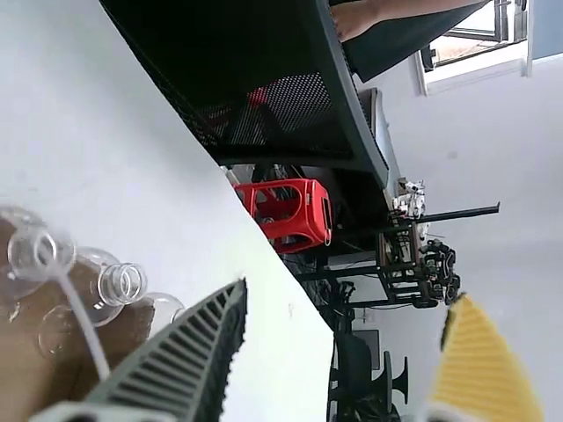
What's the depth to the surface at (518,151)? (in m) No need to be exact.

2.19 meters

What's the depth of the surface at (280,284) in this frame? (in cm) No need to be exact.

58 centimeters

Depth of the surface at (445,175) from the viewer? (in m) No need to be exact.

2.39 meters

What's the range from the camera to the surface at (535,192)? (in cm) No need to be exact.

231 centimeters

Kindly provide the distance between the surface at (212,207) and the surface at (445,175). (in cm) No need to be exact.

222 centimeters

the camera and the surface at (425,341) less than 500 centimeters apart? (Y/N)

Y

